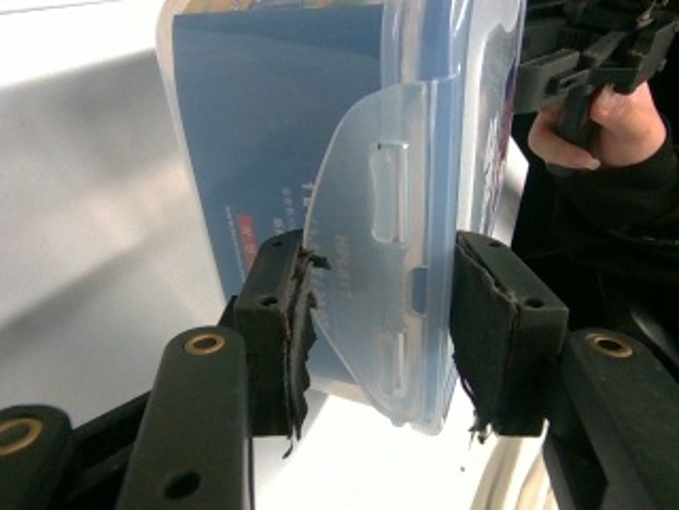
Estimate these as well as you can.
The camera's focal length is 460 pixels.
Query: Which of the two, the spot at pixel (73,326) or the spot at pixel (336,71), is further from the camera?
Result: the spot at pixel (73,326)
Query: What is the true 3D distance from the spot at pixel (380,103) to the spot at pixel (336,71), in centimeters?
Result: 1.2 cm
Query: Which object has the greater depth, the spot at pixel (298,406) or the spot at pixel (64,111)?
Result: the spot at pixel (64,111)
